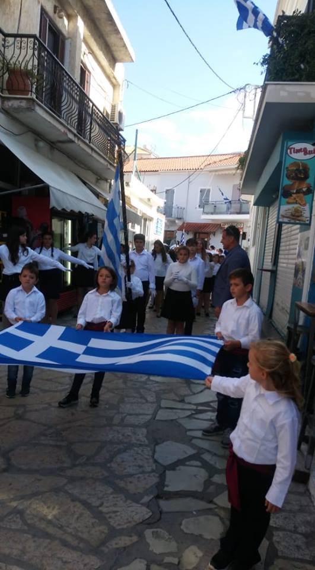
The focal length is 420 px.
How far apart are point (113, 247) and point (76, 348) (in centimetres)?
215

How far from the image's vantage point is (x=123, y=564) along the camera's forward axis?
2352 mm

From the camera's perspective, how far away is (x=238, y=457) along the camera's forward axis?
2217 mm

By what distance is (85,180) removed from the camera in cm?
1273

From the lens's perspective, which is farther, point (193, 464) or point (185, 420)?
point (185, 420)

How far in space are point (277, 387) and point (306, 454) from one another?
1.59 meters

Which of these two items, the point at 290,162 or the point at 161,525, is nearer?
the point at 161,525

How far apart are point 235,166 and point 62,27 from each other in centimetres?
2740

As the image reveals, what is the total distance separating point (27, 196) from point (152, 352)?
700 centimetres

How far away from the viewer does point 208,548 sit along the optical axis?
252cm

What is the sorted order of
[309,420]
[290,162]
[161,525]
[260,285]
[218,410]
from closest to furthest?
[161,525] → [309,420] → [218,410] → [290,162] → [260,285]

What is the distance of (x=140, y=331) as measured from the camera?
24.4ft

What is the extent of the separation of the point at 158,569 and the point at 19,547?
0.82 metres

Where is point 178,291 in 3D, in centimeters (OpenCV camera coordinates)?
(31, 9, 632)

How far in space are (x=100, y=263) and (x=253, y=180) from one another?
8.79 meters

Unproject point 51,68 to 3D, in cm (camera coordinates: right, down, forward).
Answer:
(-240, -489, 944)

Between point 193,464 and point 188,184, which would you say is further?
point 188,184

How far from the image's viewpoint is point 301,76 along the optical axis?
630cm

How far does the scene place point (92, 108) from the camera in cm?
1222

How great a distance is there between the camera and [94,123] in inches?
494

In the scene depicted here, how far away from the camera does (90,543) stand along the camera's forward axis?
250 centimetres

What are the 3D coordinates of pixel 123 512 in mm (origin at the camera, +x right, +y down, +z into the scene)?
(-232, 1536, 2814)

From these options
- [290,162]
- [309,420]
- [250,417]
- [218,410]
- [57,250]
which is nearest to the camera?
[250,417]
